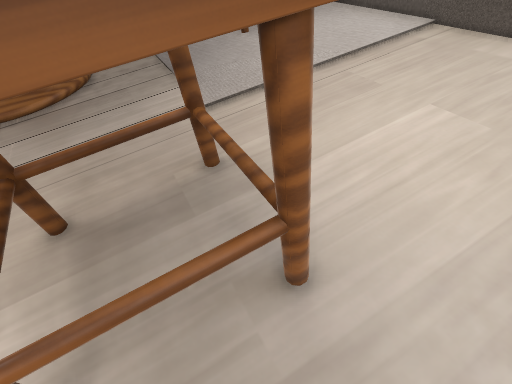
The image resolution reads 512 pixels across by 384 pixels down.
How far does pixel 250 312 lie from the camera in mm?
456

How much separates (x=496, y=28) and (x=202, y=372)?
155.8 centimetres

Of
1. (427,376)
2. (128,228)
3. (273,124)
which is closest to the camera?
(273,124)

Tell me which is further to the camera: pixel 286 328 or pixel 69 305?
pixel 69 305

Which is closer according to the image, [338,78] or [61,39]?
[61,39]

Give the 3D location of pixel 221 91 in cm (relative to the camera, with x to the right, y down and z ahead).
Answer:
(-12.9, -37.5, 102.9)

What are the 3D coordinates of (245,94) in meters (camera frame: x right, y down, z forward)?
(-0.039, -0.362, 1.025)

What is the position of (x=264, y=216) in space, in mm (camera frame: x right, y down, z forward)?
(18, 53, 598)

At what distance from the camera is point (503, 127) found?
27.83 inches

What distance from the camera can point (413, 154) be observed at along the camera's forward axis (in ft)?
2.22

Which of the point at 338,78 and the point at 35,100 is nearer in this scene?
the point at 338,78

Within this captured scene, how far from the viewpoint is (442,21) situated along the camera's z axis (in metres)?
1.26

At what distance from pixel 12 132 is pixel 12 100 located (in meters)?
0.21

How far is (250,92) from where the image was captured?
1031 mm

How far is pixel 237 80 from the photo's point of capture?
3.548ft

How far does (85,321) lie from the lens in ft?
0.98

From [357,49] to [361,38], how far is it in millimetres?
123

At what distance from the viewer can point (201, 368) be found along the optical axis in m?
0.41

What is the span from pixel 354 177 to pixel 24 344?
71.1 cm

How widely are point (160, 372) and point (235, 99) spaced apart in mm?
853

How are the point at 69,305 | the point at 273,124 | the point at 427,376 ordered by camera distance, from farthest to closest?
the point at 69,305 → the point at 427,376 → the point at 273,124

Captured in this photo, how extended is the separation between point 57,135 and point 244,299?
3.080 ft

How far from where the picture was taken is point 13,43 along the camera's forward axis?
127 mm
